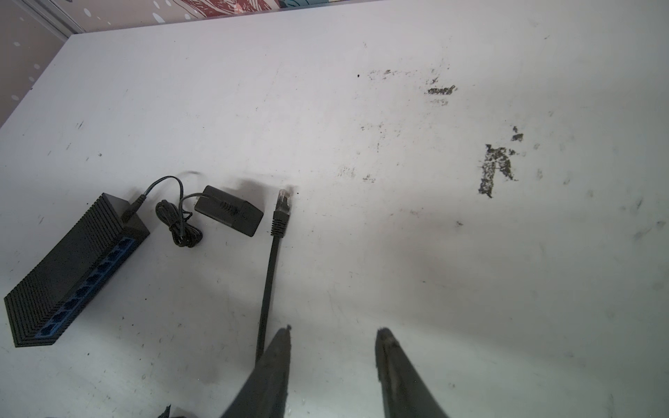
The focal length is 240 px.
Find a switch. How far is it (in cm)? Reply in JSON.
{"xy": [69, 275], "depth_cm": 23.8}
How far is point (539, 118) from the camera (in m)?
0.204
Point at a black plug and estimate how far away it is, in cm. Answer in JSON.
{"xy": [281, 210], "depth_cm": 22.1}
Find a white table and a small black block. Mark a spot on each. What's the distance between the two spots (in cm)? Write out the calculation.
White table: pixel (361, 253), depth ≈ 20.1 cm
Small black block: pixel (230, 215), depth ≈ 20.6 cm
Gap in the image plane ≈ 11.8 cm
Depth gap = 20.6 - 20.1 = 0.5 cm
Total distance = √(gap in the image plane² + depth gap²) = √(11.8² + 0.5²) = 11.8 cm
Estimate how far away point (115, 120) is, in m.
0.362
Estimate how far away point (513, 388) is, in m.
0.149
